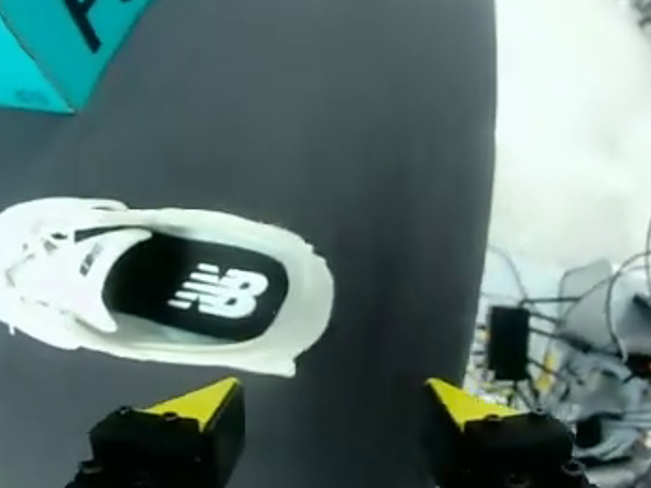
Prompt: Is the black insole at x=195, y=292 more than 40 cm from where the picture was taken? True or false?
Response: false

Prompt: Quick one: point x=367, y=159 or point x=588, y=455, which is farther out from the camera? Reply in plain English.
Response: The more distant is point x=588, y=455.

Prompt: the depth at point x=522, y=442, in cm? Roughly is fine. Reply in plain English.
Response: 7 cm or so.

